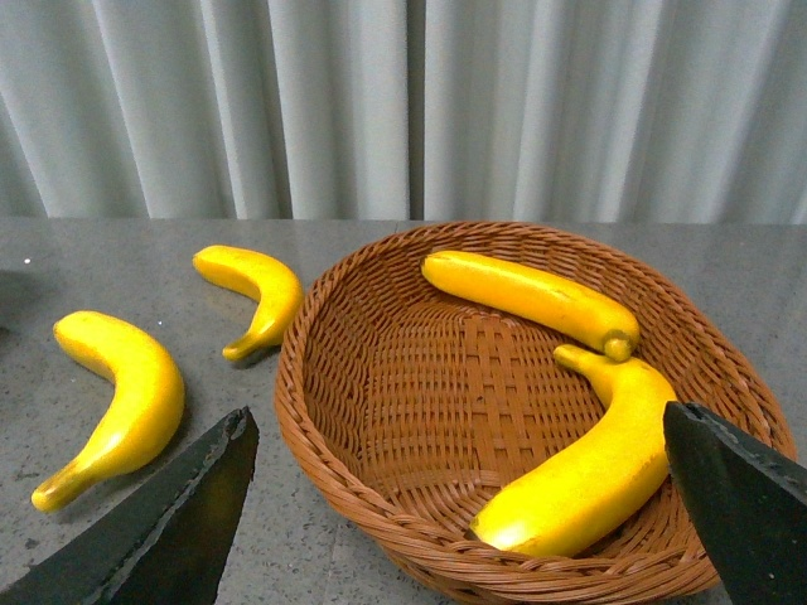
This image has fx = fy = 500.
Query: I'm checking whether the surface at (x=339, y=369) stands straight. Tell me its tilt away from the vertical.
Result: ~34°
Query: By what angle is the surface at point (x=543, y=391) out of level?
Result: ~2°
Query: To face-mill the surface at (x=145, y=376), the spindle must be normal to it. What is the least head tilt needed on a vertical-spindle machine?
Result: ~5°
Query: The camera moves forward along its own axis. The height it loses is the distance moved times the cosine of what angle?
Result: ~61°
